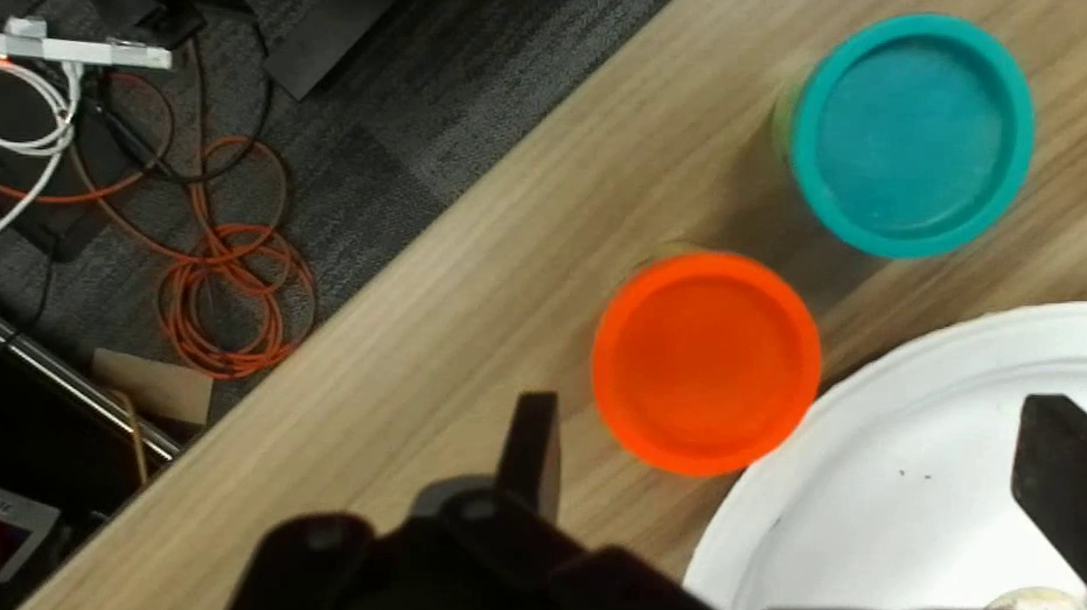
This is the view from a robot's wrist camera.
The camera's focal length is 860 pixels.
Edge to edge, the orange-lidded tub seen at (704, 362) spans 51 millimeters.
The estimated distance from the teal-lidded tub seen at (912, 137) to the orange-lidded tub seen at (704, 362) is 66 millimeters.
